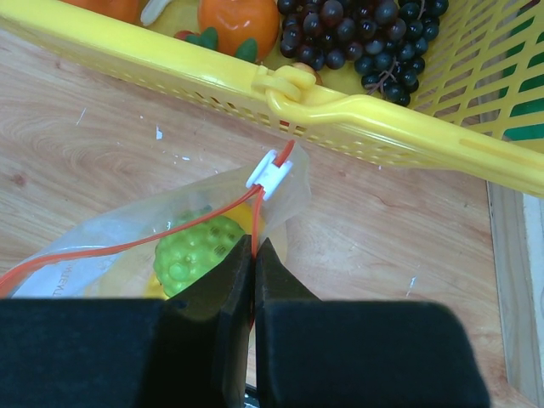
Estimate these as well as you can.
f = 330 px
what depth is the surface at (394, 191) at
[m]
0.369 meters
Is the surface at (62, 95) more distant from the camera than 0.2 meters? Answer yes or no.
yes
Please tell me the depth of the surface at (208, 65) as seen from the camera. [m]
0.140 meters
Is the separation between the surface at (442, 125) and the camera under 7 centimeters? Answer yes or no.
no
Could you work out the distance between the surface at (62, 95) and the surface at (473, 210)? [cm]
48.7 centimeters
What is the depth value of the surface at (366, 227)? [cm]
37.0 centimeters
